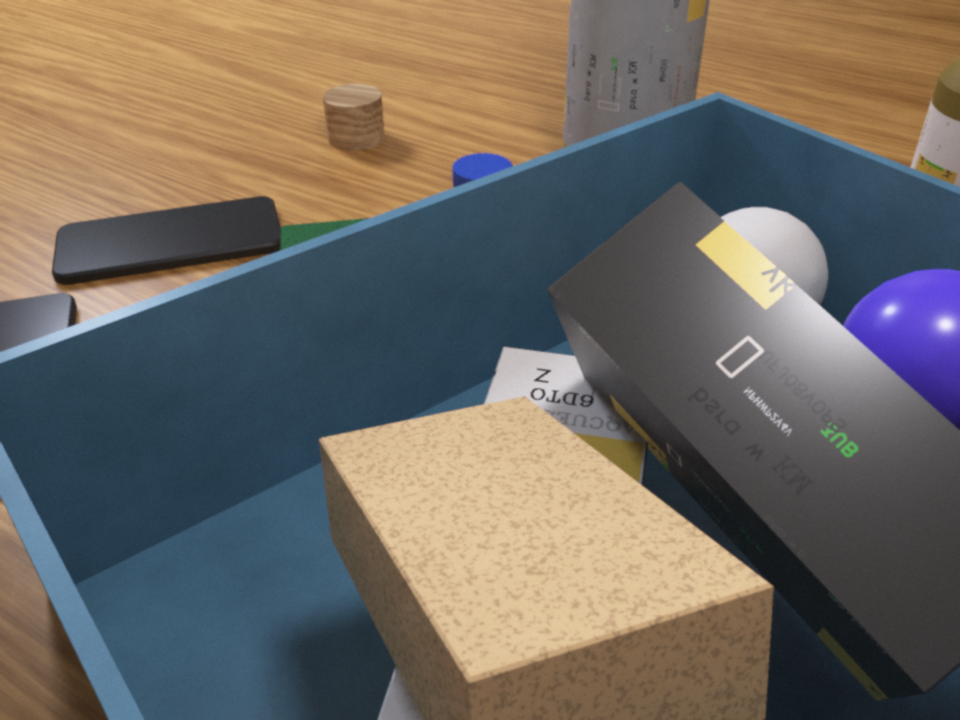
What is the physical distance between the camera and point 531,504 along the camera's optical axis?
249mm

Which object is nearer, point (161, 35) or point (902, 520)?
point (902, 520)

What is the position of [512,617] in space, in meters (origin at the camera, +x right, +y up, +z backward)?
(0.007, -0.057, -0.202)

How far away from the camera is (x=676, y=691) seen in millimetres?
206

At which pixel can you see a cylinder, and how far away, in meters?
[354,116], 0.708 meters

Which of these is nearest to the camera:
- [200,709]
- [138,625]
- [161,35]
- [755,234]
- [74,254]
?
[200,709]

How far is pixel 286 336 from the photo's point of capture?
39.4 cm

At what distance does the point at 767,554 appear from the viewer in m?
0.301

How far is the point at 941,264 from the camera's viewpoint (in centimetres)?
43.1

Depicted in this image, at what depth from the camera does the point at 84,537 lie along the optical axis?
14.98 inches

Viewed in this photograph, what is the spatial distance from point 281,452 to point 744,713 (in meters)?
0.263

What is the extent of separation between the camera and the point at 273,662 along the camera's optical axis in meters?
0.359

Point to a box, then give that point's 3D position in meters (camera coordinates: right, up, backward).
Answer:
(780, 435), at (0.090, -0.023, -0.273)

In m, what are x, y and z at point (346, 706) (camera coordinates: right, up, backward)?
(-0.050, -0.130, -0.344)

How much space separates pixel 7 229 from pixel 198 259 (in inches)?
6.02

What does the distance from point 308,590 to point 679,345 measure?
7.66 inches

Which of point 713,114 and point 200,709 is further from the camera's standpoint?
point 713,114

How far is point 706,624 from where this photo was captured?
0.204 metres

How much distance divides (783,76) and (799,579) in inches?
26.43
